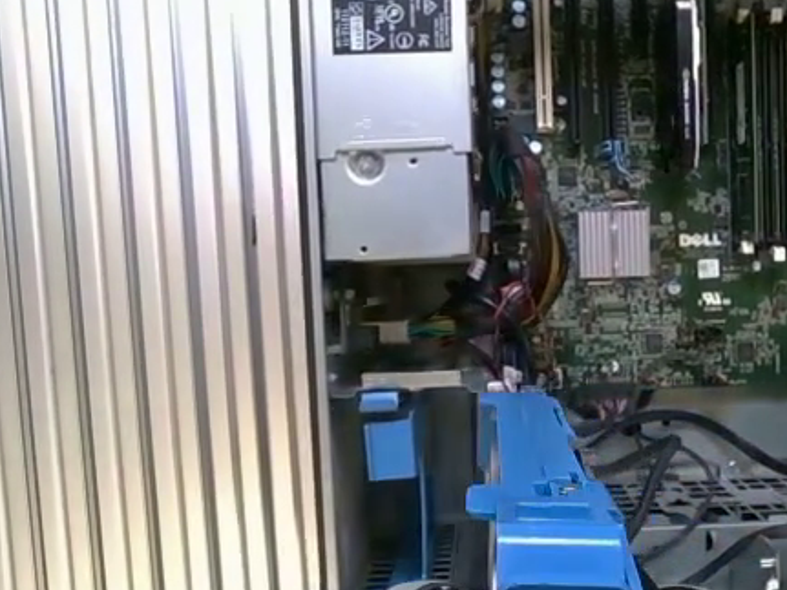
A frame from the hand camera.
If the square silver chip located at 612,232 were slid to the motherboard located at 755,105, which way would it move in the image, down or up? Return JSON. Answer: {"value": "up"}
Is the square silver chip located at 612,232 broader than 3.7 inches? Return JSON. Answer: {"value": false}
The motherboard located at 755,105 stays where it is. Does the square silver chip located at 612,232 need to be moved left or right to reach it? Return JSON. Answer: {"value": "right"}
